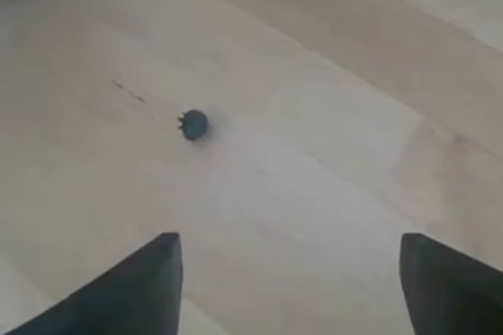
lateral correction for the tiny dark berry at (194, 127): left
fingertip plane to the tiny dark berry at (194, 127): 152 millimeters
